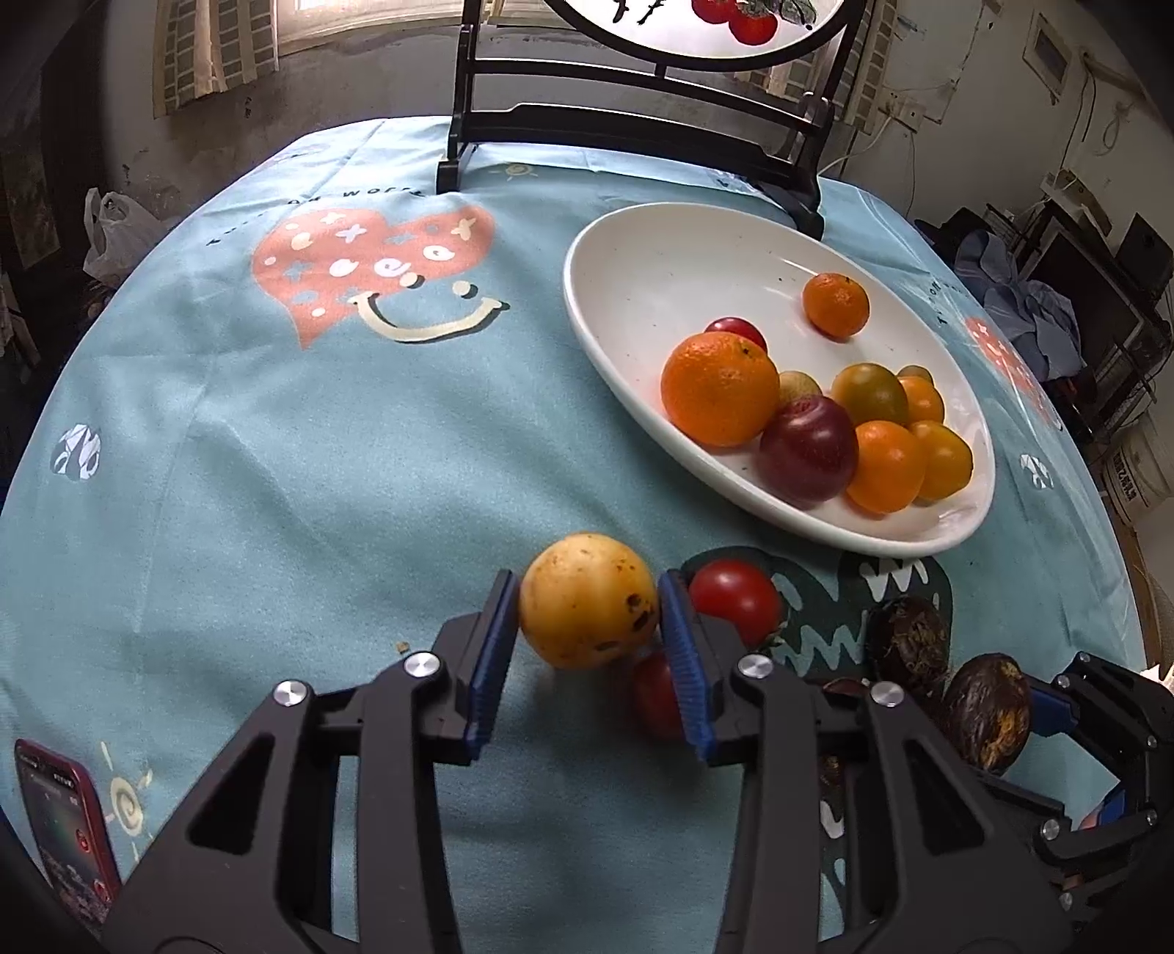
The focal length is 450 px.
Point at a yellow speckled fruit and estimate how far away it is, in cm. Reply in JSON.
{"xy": [588, 599], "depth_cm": 10.8}
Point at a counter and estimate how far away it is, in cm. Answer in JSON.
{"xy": [309, 456], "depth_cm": 14.8}
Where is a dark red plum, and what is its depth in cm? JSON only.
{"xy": [809, 450], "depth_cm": 14.2}
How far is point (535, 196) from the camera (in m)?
0.284
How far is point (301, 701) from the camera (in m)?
0.062
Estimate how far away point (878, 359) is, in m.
0.246
